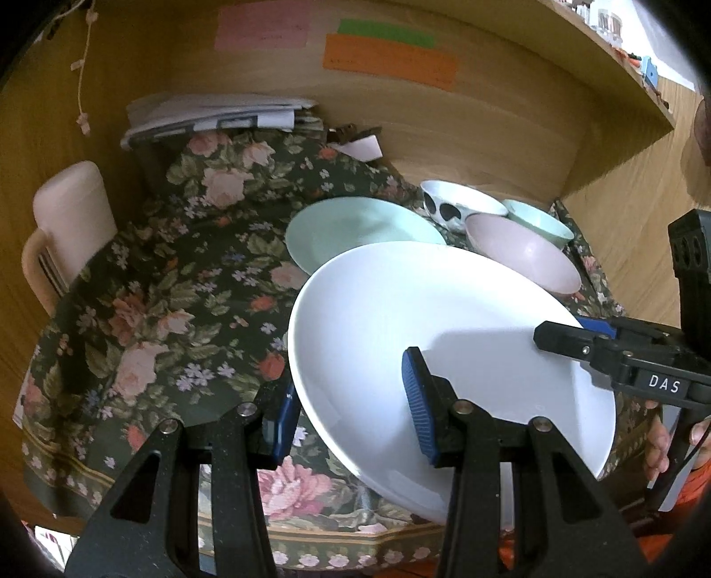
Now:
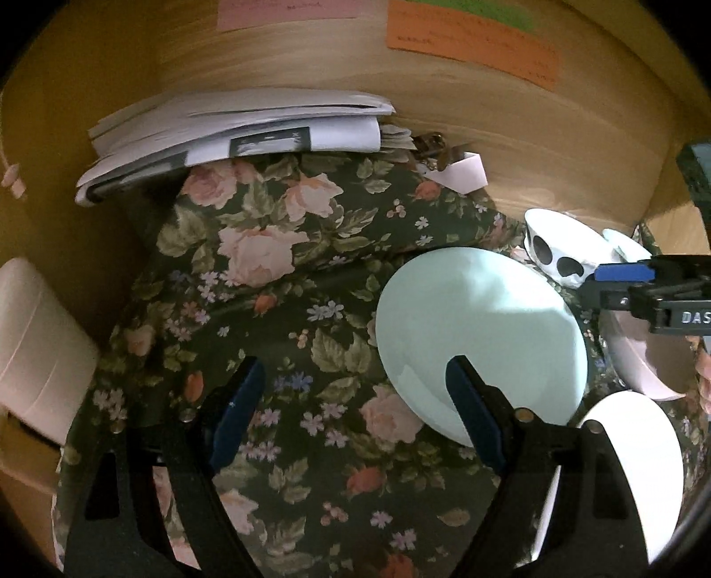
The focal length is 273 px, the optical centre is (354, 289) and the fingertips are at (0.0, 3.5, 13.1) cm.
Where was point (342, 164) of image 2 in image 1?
[276, 137]
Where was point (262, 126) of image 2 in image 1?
[235, 113]
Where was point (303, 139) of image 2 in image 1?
[253, 121]
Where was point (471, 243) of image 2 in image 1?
[369, 194]
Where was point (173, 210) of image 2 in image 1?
[180, 155]
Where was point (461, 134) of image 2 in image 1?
[372, 125]
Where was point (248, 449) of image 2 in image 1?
[197, 286]
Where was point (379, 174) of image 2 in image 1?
[296, 142]
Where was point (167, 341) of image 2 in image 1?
[158, 240]
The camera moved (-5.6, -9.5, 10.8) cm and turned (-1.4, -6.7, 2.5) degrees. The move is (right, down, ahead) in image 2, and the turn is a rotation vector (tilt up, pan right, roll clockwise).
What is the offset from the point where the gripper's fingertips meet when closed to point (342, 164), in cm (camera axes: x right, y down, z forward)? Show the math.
In image 1: (276, 137)
Lens distortion: too large to triangulate
Estimated depth: about 16.0 cm
Right of the camera: about -0.7 cm
Down from the camera: about -7.9 cm
Offset = (right, down, depth) - fingertips = (-0.7, -7.9, 16.0) - (0.0, 3.5, 13.1) = (-0.7, -11.4, 2.9) cm
If I closed now, would that point be between the fingertips? no
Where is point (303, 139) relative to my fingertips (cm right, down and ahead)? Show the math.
In image 1: (253, 121)
Lens distortion: too large to triangulate
Estimated depth: about 12.5 cm
Right of the camera: about -2.6 cm
Down from the camera: about -7.8 cm
Offset = (right, down, depth) - fingertips = (-2.6, -7.8, 12.5) - (0.0, 3.5, 13.1) = (-2.6, -11.3, -0.6) cm
If I closed now, would that point be between the fingertips? no
